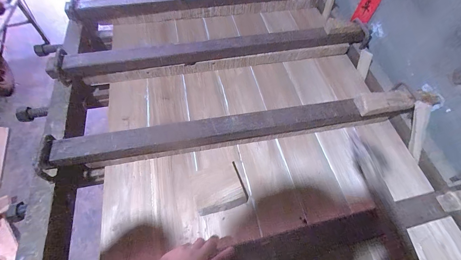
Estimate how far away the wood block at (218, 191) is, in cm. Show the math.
Edge pixels: (194, 200), (243, 183)
True size ≈ 14.2 cm
Apparent size = √((243 − 194)² + (200 − 183)²) = 52 px
Focal length ≈ 230 px
Depth = focal length × true size ÷ apparent size = 230 × 14.2 ÷ 52 = 62.8 cm
